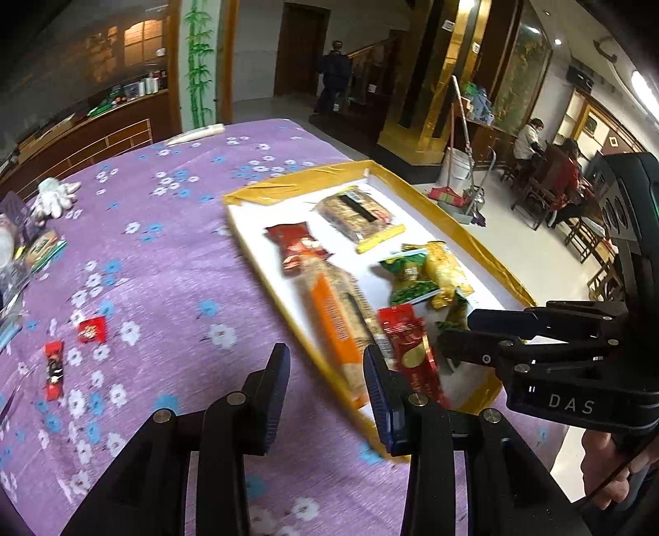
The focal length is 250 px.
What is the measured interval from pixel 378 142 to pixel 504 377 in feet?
7.865

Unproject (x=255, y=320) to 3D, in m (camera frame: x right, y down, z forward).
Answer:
(-0.063, 0.032, 0.221)

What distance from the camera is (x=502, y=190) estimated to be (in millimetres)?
2594

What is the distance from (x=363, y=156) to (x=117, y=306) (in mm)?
2495

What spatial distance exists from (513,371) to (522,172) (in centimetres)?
385.5

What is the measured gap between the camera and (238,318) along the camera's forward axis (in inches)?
8.62

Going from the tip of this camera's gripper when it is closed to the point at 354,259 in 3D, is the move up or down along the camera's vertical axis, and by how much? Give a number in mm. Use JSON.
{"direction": "up", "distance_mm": 61}

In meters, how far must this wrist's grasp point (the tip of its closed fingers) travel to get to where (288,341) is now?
0.089

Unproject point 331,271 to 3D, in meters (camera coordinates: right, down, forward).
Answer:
(0.005, -0.010, 0.204)

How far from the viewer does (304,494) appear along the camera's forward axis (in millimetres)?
134

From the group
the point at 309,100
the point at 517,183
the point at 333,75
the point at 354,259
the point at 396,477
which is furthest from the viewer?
the point at 309,100

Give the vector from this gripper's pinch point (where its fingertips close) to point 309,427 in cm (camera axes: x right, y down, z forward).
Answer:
(-1.2, 7.3, 3.8)

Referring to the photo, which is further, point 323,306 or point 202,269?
point 202,269

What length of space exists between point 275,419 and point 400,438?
0.043 metres

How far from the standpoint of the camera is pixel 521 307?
0.757ft

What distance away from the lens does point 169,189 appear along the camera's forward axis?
0.333 m

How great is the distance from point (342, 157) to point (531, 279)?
1.997 m

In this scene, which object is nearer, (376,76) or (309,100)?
(376,76)

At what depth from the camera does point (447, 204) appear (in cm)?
186.6

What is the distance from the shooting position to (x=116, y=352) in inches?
6.73

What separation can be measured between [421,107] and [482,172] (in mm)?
1593

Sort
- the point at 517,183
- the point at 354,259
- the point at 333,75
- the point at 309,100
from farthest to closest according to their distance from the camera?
1. the point at 309,100
2. the point at 517,183
3. the point at 333,75
4. the point at 354,259

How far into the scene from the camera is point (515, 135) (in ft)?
8.629

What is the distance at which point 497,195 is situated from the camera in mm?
2443

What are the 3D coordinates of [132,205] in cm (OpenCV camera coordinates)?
(-30.5, -12.4, 29.9)

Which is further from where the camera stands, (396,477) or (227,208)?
(227,208)

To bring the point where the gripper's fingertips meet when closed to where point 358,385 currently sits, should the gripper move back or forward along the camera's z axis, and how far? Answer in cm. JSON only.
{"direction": "forward", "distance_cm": 2.3}
